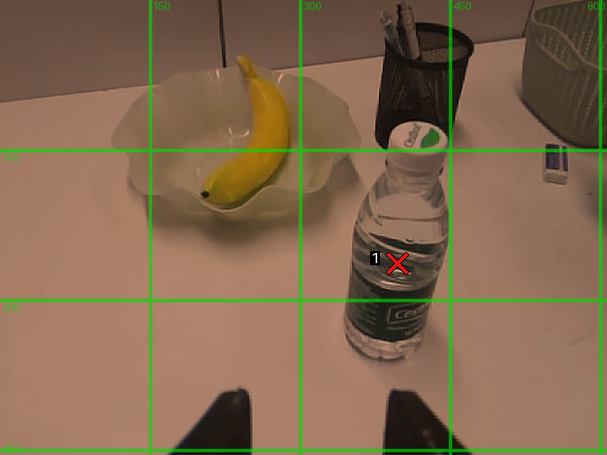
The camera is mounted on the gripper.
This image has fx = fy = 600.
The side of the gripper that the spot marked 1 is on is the right.
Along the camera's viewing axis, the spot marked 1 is 36.3 cm out.
